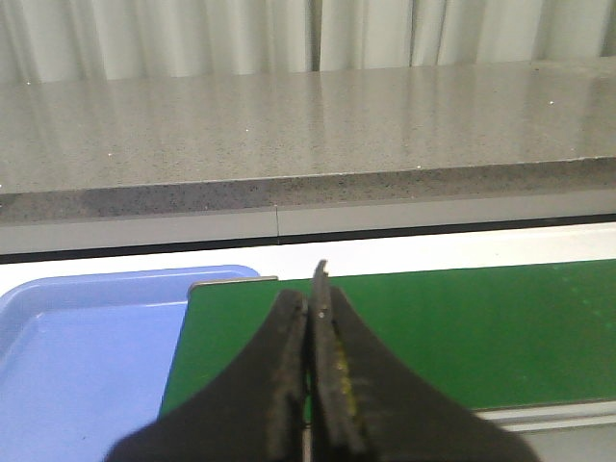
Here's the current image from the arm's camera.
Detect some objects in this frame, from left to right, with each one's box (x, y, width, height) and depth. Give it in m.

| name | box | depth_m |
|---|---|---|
| blue plastic tray | [0, 266, 258, 196] | 0.433 |
| green tray | [161, 260, 455, 153] | 0.350 |

